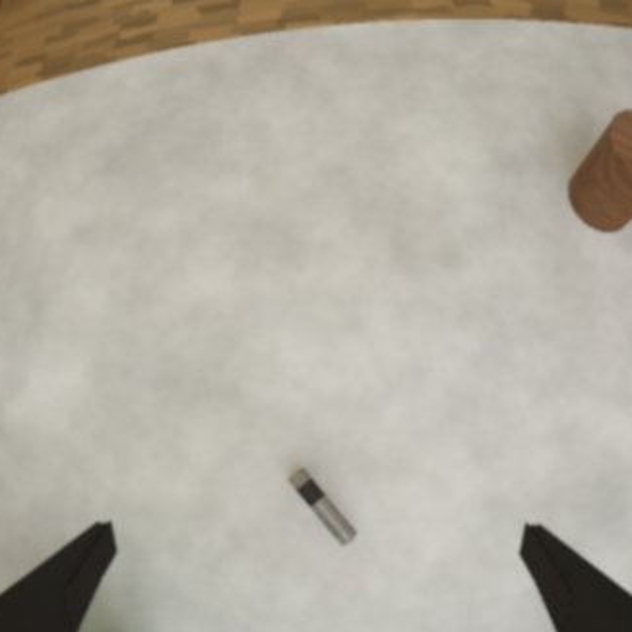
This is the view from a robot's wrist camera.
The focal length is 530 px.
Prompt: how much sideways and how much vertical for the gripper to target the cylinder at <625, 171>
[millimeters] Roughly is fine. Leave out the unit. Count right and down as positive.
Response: [+158, -112]

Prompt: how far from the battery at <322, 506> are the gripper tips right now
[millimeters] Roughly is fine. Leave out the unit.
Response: 130

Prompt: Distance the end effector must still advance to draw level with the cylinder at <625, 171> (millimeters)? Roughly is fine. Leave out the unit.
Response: 132

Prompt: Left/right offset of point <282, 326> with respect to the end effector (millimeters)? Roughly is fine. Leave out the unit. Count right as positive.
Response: -20

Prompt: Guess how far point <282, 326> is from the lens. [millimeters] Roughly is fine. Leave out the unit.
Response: 284

